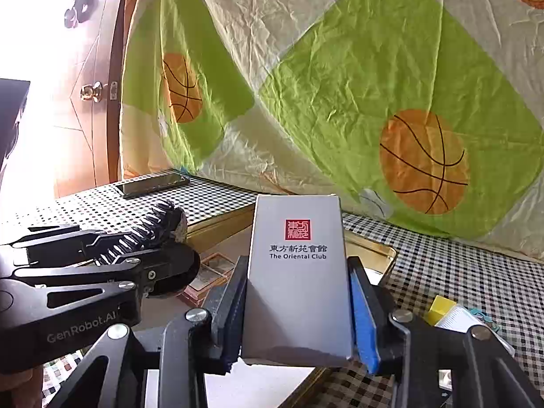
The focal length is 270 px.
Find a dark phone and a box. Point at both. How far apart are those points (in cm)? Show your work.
Dark phone: at (157, 183), depth ≈ 52.0 cm
Box: at (297, 302), depth ≈ 9.7 cm
Gap in the image plane ≈ 30.1 cm
Depth gap = 52.0 - 9.7 = 42.3 cm
Total distance = √(gap in the image plane² + depth gap²) = √(30.1² + 42.3²) = 51.9 cm
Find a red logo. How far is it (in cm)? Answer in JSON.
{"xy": [297, 228], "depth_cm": 11.8}
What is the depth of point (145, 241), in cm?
14.2
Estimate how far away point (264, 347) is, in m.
0.087
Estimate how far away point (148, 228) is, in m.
0.149
